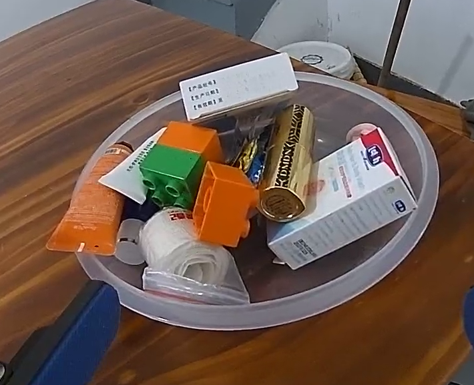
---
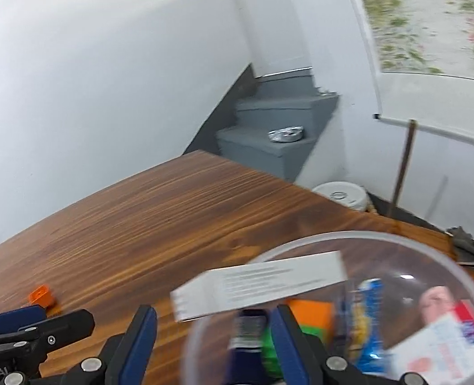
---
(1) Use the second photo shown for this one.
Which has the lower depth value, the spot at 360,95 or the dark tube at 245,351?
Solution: Looks like the dark tube at 245,351.
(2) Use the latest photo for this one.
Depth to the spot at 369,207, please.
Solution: Around 126.9 cm.
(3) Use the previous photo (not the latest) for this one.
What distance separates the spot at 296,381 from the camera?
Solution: 17.3 cm, roughly.
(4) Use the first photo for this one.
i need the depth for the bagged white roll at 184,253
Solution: 19.2 cm or so.
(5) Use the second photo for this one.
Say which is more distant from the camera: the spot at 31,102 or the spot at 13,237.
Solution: The spot at 31,102 sits farther back.
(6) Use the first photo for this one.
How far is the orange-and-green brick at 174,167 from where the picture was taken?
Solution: 21.7 cm or so.
